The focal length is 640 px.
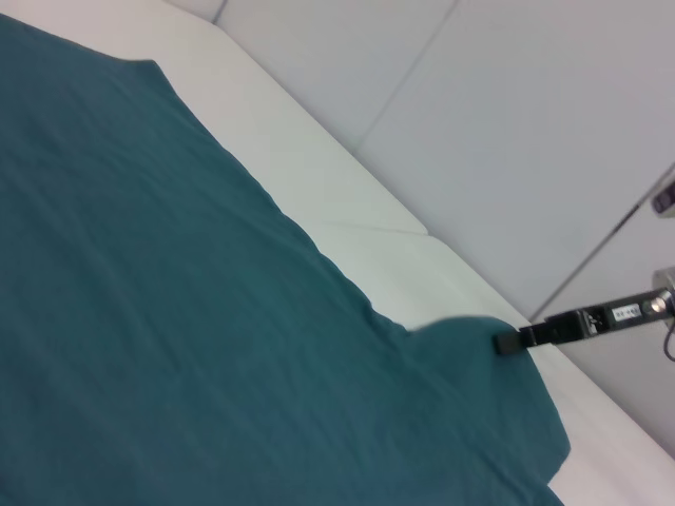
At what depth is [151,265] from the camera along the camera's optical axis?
0.424 metres

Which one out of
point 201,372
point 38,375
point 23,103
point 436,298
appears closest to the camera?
point 38,375

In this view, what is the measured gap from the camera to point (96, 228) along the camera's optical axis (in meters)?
0.421

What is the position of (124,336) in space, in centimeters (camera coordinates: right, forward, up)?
(-11.2, 35.3, -4.4)

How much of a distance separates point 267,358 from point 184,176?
0.220 m

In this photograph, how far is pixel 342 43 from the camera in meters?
1.023

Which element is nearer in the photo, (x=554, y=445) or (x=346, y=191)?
(x=554, y=445)

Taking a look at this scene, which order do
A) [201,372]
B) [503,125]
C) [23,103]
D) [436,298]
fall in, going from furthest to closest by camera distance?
[503,125]
[436,298]
[23,103]
[201,372]

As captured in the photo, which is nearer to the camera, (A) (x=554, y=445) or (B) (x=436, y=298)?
(A) (x=554, y=445)

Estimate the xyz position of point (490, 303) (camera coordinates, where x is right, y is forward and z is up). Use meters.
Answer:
(0.203, 0.812, -0.058)

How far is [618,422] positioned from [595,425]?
0.244 feet

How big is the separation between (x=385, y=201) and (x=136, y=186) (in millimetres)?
466

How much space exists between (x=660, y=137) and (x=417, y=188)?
32.1 centimetres

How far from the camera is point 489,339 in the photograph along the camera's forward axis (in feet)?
2.105

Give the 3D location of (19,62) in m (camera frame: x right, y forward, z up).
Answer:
(-0.260, 0.544, 0.163)

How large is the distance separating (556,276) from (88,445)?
68.5 centimetres

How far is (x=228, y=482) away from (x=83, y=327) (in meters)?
0.111

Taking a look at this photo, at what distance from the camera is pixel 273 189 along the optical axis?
673mm

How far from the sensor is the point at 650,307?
0.567 m

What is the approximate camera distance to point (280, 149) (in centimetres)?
79.9

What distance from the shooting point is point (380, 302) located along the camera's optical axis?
0.604 meters

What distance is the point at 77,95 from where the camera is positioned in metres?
0.564
